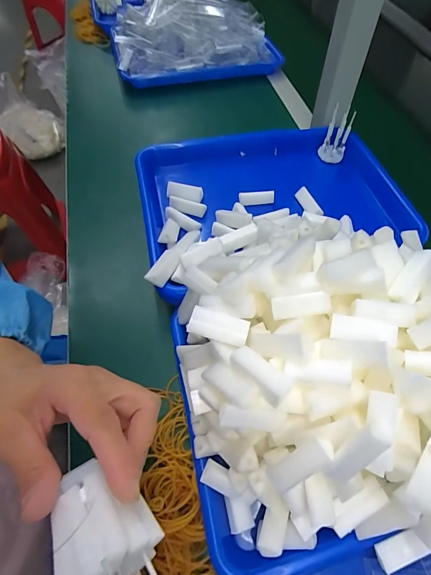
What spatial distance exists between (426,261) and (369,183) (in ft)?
0.829

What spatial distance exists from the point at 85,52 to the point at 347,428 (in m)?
0.937

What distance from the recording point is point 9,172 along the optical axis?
107.6 cm

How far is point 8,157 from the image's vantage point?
108.6 cm

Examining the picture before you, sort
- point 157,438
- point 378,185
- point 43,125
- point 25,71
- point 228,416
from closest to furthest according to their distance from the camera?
point 228,416 < point 157,438 < point 378,185 < point 43,125 < point 25,71

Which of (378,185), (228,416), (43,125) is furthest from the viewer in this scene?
(43,125)

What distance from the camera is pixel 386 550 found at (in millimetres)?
233

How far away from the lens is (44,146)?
1.659 meters

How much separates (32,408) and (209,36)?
74.1cm

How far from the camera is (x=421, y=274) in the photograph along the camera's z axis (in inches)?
9.54

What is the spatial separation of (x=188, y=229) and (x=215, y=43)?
0.497m

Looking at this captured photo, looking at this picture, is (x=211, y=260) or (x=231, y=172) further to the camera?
(x=231, y=172)

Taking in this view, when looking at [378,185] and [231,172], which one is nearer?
[378,185]

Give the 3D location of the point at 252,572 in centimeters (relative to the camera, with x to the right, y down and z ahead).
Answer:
(2.9, 20.8, 23.8)

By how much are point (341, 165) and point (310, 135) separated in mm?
67

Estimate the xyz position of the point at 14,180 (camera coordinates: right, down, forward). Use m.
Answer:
(-0.607, -0.334, 1.076)

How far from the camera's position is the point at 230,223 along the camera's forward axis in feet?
1.286

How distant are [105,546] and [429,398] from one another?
0.662 feet

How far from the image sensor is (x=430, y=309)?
22.1cm

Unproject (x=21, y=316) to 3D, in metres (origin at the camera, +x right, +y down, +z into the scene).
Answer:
(-0.169, 0.025, 0.313)

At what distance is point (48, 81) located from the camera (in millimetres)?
1500

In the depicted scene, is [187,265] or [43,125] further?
[43,125]

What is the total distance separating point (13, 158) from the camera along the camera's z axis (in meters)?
1.093
